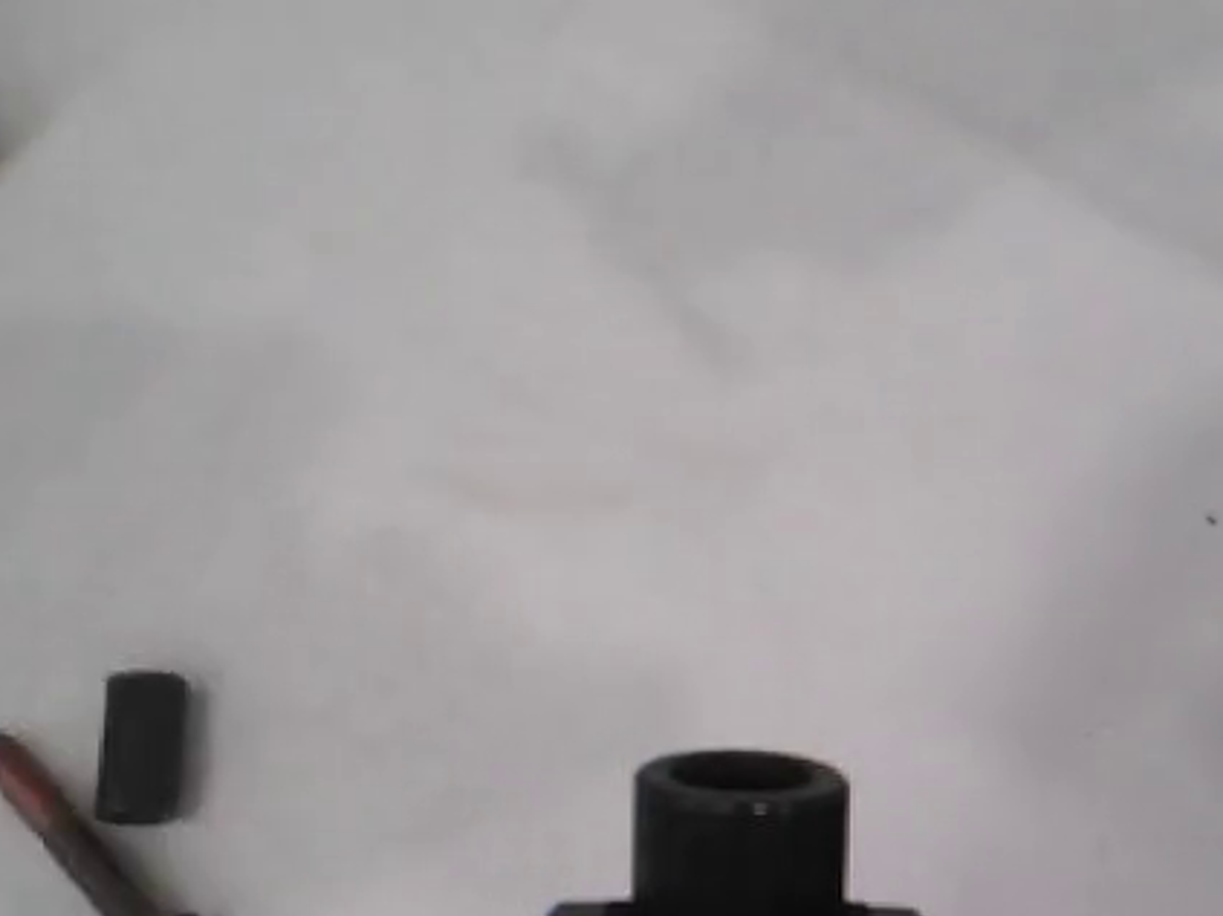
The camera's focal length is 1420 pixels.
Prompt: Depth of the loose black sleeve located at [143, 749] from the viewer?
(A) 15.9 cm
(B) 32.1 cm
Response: B

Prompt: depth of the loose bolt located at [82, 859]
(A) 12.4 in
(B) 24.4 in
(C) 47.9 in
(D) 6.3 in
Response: A

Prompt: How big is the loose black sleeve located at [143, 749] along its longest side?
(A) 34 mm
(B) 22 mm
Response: A

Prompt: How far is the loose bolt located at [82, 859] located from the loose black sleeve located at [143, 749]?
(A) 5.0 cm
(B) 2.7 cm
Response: B

